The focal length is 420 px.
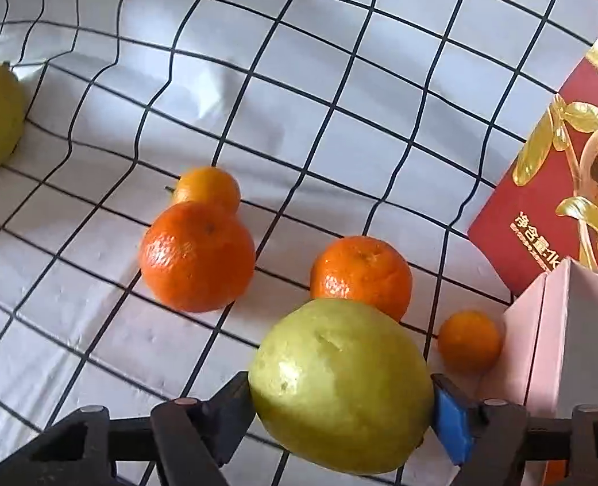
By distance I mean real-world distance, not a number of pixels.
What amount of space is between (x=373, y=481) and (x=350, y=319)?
0.083m

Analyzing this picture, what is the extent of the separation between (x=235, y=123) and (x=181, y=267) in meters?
0.091

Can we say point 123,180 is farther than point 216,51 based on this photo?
Yes

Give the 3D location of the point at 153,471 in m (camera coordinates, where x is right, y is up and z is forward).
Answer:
(-0.059, -0.087, 0.143)

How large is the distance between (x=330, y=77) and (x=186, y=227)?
0.378ft

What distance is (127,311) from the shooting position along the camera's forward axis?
0.185 meters

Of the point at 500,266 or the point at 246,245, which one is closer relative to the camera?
the point at 246,245

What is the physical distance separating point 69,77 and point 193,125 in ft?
0.320

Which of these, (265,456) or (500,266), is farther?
(500,266)

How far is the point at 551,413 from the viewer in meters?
0.109

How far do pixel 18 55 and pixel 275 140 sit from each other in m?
0.213

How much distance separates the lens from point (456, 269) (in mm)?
232

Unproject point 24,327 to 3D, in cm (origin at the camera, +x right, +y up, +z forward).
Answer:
(-13.0, -3.6, 16.9)

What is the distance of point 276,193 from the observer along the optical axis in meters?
0.240

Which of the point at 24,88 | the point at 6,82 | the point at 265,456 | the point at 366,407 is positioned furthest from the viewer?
the point at 24,88

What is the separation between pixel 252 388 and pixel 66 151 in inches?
8.07

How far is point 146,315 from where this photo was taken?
0.185 meters

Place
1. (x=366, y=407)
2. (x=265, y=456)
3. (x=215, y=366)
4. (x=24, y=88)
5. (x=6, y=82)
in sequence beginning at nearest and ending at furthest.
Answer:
(x=366, y=407) → (x=265, y=456) → (x=215, y=366) → (x=6, y=82) → (x=24, y=88)

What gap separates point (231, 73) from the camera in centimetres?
21.3

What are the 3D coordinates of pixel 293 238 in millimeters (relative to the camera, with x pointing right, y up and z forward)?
(-3, 2, 227)

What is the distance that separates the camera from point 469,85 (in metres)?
0.234

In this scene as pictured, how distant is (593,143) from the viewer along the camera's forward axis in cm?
16.1

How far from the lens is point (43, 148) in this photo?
0.771 ft
